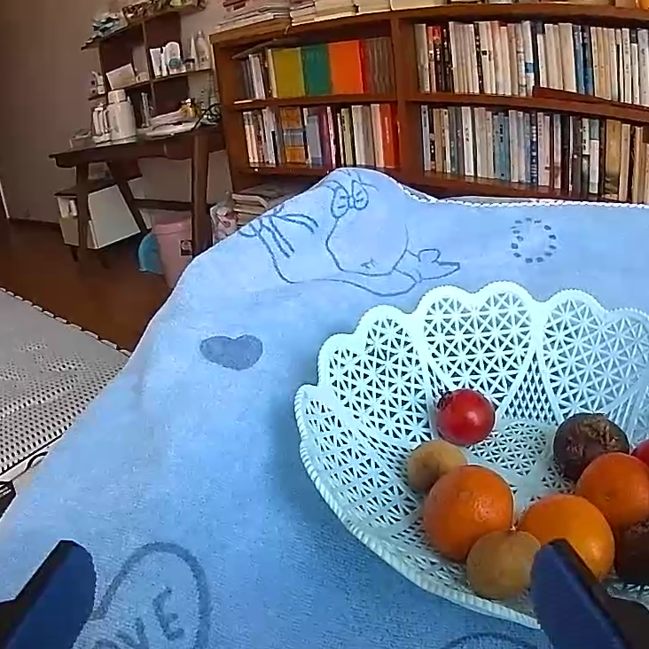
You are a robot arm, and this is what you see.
Counting pixel rows from the top of the image, which of the red tomato located at (x=464, y=415) or the bookshelf located at (x=547, y=111) has the higher row index? the red tomato
With col = 1 - int(2 * x / width), which index would the bookshelf located at (x=547, y=111) get, column 0 or column 1? column 0
If the bookshelf located at (x=547, y=111) were put where the red tomato located at (x=464, y=415) is and the red tomato located at (x=464, y=415) where the bookshelf located at (x=547, y=111) is, would the red tomato located at (x=464, y=415) be moving toward the camera? no
Starting from the middle of the photo, should the arm slide right or left to avoid the red tomato located at (x=464, y=415)? left
With y pointing up, when moving the mouse from the bookshelf located at (x=547, y=111) to the red tomato located at (x=464, y=415), is the vertical offset positive or negative? negative
